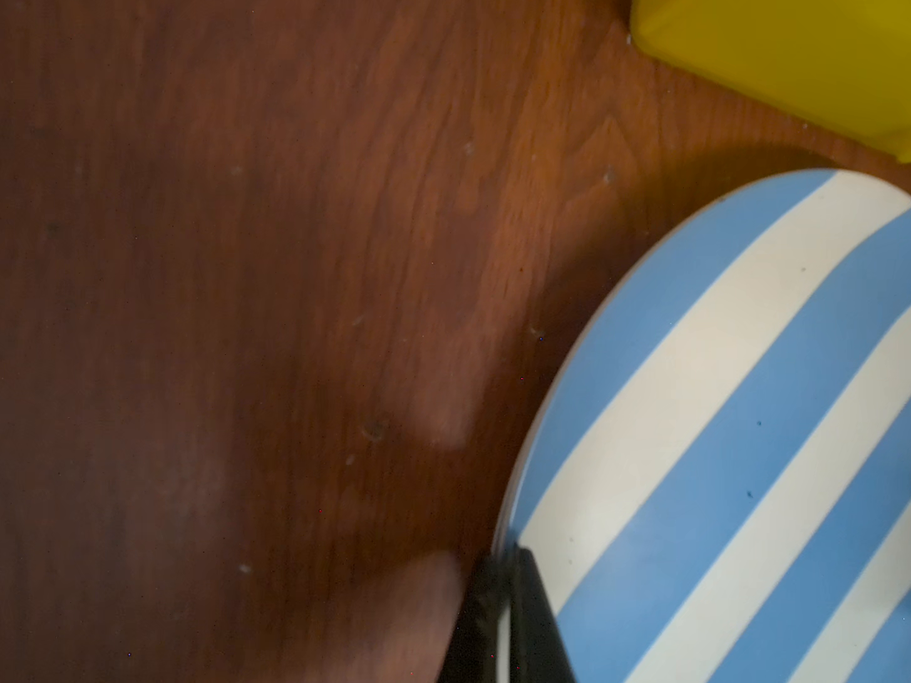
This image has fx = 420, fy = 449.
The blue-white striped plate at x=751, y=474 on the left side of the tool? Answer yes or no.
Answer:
No
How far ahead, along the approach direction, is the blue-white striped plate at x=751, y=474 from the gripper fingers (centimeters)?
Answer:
3.4 cm
